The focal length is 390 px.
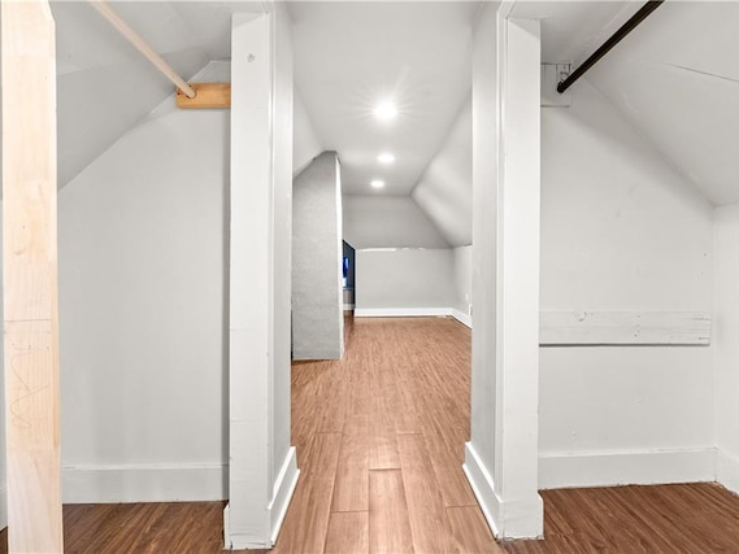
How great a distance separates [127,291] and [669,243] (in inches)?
100.0

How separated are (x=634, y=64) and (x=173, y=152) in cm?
199

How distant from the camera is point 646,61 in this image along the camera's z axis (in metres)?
1.52

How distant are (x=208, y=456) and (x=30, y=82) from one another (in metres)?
1.53

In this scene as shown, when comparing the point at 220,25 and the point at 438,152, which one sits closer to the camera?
the point at 220,25

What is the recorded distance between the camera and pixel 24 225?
894 millimetres

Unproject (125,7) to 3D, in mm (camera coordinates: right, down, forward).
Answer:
(-791, -879, 1294)

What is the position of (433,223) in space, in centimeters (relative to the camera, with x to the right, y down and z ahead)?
(118, -98, 717)

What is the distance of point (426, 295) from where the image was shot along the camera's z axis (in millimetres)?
7743

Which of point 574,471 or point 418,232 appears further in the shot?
point 418,232

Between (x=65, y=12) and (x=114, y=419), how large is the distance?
155 centimetres

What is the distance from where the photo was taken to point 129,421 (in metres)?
1.78

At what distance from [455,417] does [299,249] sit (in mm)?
2375

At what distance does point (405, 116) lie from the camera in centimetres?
304

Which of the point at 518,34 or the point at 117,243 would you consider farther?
the point at 117,243

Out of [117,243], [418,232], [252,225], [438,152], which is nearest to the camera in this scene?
[252,225]

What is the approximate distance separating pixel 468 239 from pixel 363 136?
3115 millimetres

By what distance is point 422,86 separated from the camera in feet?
8.21

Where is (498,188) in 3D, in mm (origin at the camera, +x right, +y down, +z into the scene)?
(503, -344, 1507)

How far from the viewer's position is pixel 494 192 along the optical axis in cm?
156

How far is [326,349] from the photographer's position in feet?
14.0

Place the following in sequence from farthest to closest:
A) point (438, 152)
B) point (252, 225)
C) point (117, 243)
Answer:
point (438, 152) → point (117, 243) → point (252, 225)

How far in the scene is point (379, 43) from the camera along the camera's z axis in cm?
201
